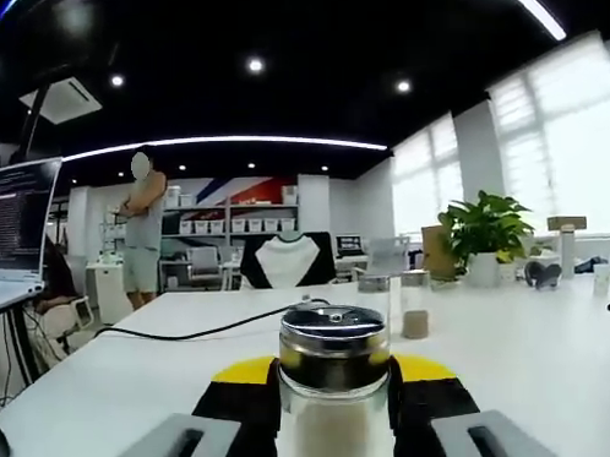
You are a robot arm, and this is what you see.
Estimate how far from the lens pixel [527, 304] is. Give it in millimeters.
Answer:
469 mm or so.
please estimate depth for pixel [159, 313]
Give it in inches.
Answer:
I'd say 25 in.
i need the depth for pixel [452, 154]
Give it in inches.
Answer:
That's 115 in.
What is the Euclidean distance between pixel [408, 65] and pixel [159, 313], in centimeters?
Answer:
About 324 cm apart.
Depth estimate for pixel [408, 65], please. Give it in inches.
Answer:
Looks like 95 in.
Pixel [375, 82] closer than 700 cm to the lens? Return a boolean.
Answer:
true
